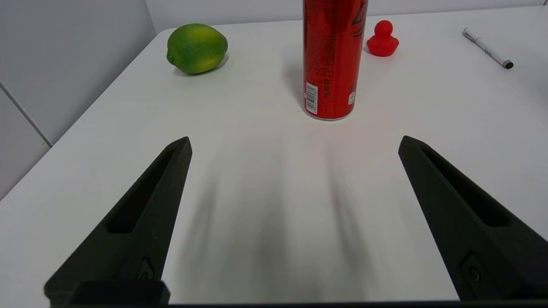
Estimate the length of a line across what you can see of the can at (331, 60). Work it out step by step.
True size ≈ 5.5 cm
Endpoints: (303, 60), (360, 60)
Size in pixels = 360 − 303 = 57 px
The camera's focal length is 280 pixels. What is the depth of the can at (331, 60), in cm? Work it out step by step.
Depth = focal length × true size / size in pixels = 280 × 5.5 / 57 = 27.0 cm
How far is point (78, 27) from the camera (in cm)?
36.0
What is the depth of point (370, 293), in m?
0.171
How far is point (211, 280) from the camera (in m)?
0.183
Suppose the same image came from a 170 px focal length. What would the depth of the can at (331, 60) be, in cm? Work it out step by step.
Depth = focal length × true size / size in pixels = 170 × 5.5 / 57 = 16.4 cm
